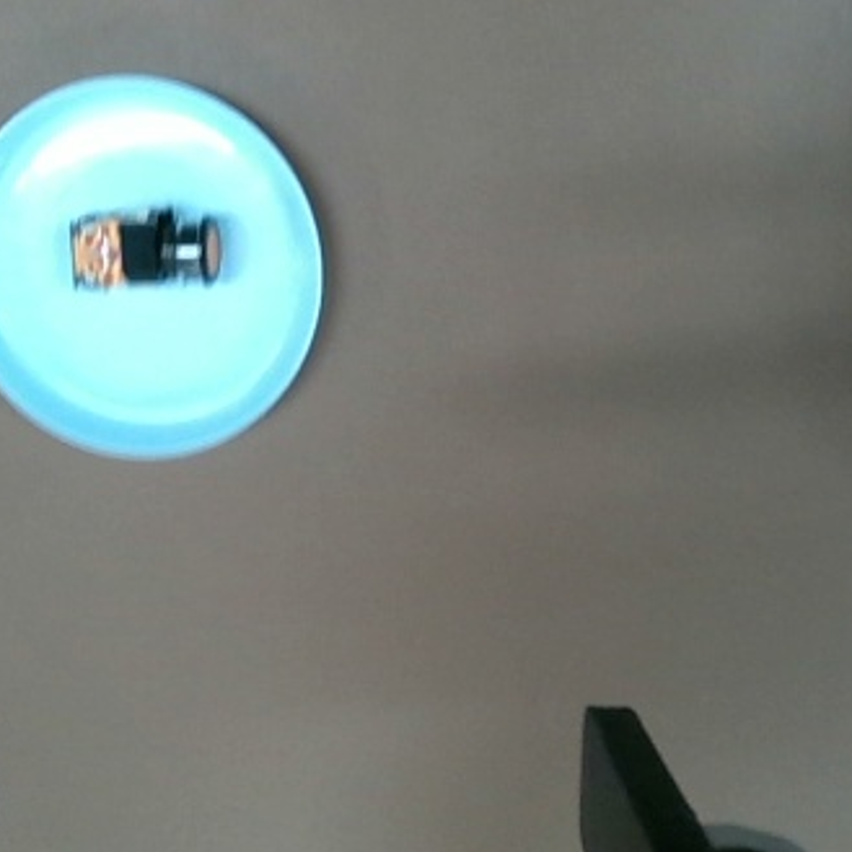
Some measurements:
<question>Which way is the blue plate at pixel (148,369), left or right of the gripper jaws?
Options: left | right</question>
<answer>left</answer>
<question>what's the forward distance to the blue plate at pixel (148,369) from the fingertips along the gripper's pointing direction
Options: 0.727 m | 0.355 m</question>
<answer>0.355 m</answer>
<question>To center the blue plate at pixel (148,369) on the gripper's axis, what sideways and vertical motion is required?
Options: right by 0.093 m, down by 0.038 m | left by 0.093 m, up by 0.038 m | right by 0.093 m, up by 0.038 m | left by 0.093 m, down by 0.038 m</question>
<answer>left by 0.093 m, up by 0.038 m</answer>
